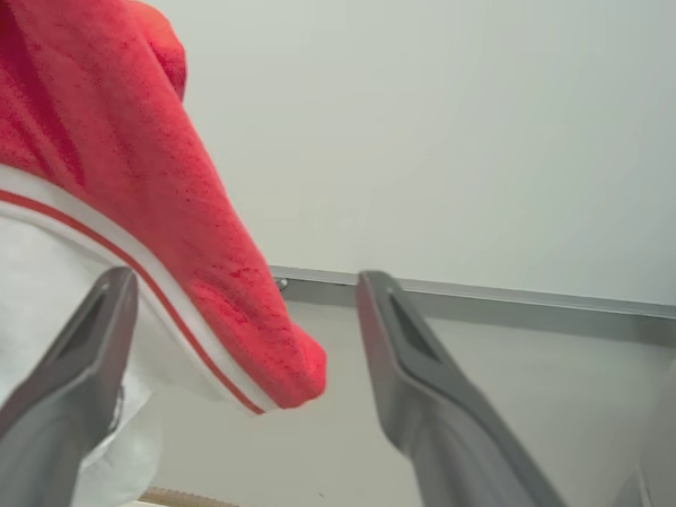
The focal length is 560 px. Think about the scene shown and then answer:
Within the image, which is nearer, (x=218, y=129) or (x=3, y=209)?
(x=3, y=209)

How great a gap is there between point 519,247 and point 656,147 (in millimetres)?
176

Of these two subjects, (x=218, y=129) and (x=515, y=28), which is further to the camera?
(x=218, y=129)

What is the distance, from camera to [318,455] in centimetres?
64.2

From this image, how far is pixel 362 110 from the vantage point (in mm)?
658

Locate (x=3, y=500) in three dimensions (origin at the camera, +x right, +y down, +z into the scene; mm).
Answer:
(-39, 29, 59)

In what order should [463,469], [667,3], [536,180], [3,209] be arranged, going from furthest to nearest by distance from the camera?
[536,180] → [667,3] → [3,209] → [463,469]

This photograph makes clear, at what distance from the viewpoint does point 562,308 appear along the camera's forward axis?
2.795ft

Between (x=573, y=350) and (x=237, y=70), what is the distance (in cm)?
55.7

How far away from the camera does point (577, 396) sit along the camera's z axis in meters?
0.722

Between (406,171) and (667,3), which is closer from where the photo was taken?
(667,3)

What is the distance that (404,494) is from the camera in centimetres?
60.6

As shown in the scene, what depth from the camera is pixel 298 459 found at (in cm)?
63.8

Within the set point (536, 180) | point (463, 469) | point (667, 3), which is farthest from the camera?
point (536, 180)

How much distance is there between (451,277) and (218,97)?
38.2 centimetres

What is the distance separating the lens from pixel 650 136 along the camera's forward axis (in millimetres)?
633

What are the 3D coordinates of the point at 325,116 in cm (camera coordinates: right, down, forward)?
(-1.5, -16.4, 66.9)

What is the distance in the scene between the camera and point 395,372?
0.086 metres

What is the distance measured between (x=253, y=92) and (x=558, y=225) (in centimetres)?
39.1

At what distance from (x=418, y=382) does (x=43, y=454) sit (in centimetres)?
5.2

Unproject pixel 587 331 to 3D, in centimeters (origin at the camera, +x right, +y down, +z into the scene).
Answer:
(32.7, 10.3, 81.8)

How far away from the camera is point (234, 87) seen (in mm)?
663

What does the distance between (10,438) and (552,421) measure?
70.7cm
